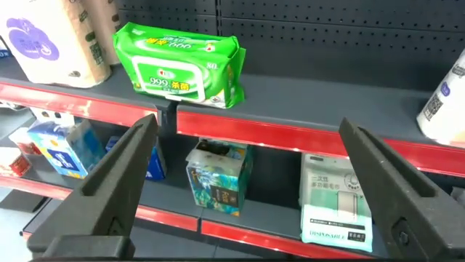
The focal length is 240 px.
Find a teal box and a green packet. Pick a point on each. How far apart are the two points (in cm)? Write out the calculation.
Teal box: pixel (70, 145), depth ≈ 70.6 cm
Green packet: pixel (183, 65), depth ≈ 34.4 cm
Difference across the image ≈ 42.4 cm
Depth difference = 70.6 - 34.4 = 36.2 cm
Total distance = √(difference across the image² + depth difference²) = √(42.4² + 36.2²) = 55.8 cm
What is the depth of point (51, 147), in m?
0.750
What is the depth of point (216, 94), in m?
0.375
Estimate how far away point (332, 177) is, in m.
0.662
